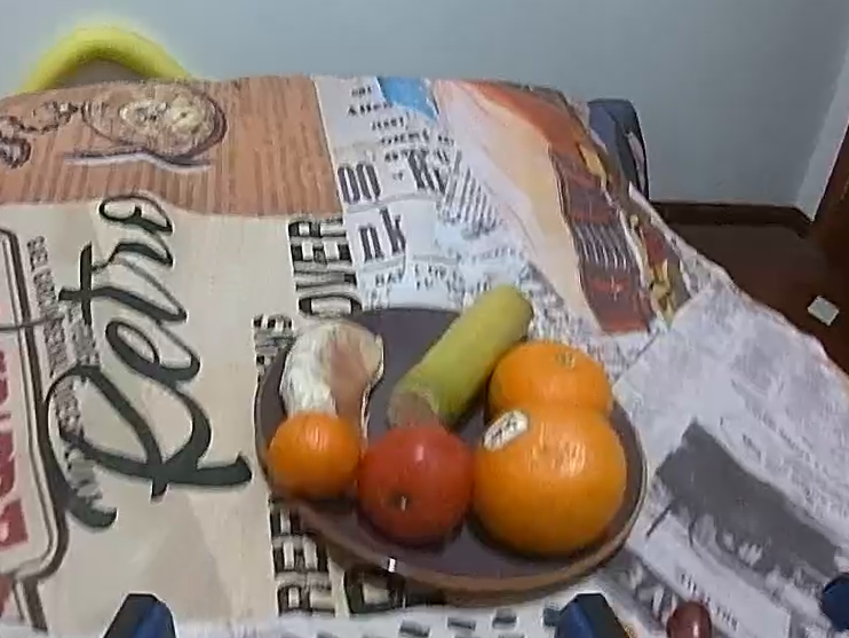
The vertical direction in the picture that takes the tomato near (417,483) to the printed newspaper-pattern cloth near (94,329) is up.
If the printed newspaper-pattern cloth near (94,329) were picked up and set down at the tomato near (417,483), it would have traveled across the image to the right.
Left/right direction to push the small mandarin near (314,451) to the yellow-green stalk near (466,369): right.
Which way the printed newspaper-pattern cloth near (94,329) moves to reach the peeled fruit near (328,369), left or right in the image: right.
